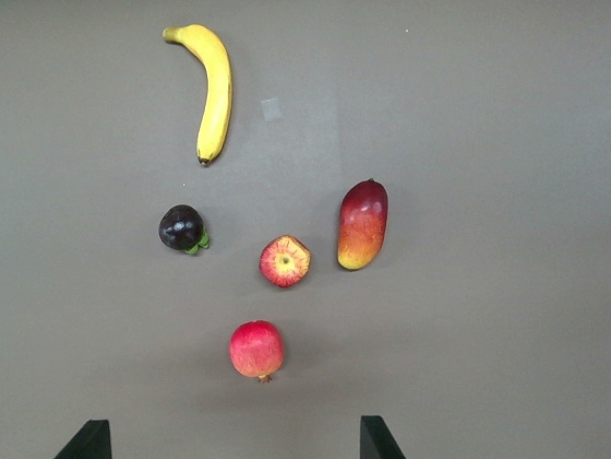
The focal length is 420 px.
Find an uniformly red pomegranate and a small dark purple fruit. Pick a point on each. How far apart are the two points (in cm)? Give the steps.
Uniformly red pomegranate: pixel (256, 349), depth ≈ 56.6 cm
Small dark purple fruit: pixel (180, 228), depth ≈ 56.3 cm
Gap across the image ≈ 19.0 cm
Depth gap = 56.6 − 56.3 = 0.3 cm
Distance = √(gap across the image² + depth gap²) = √(19.0² + 0.3²) = 19.0 cm
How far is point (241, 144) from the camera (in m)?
0.60
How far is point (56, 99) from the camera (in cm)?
60.2
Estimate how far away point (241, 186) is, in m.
0.61
